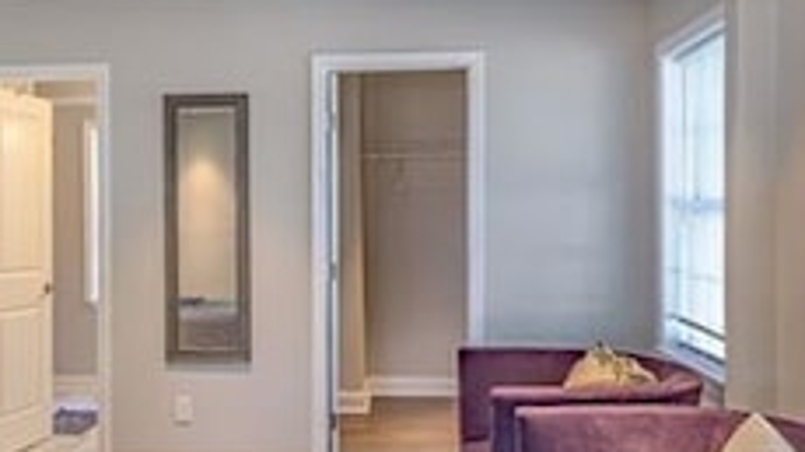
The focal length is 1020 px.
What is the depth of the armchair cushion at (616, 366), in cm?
365.8
